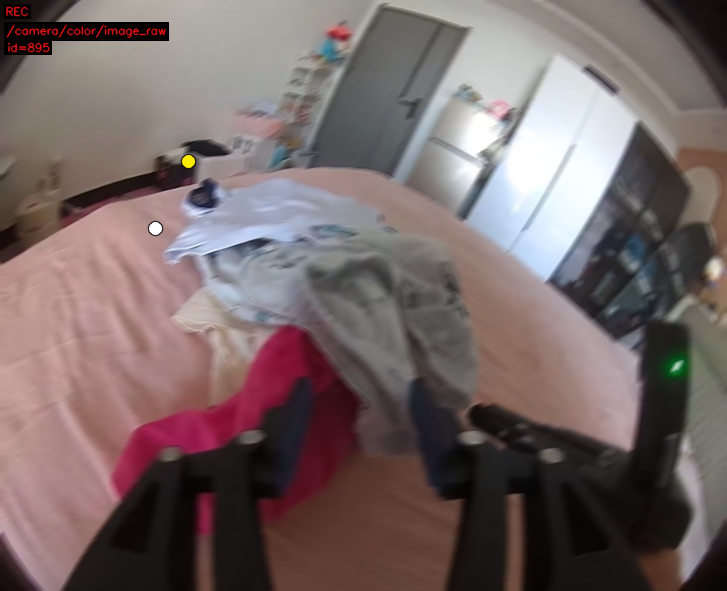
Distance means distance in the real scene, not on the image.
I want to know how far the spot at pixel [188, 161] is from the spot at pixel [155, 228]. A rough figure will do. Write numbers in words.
One thousand four hundred thirty-four millimetres.

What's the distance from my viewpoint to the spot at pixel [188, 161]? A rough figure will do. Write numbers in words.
One thousand two hundred thirty-nine millimetres.

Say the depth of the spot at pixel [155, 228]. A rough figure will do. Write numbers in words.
Two hundred seventy-three millimetres.

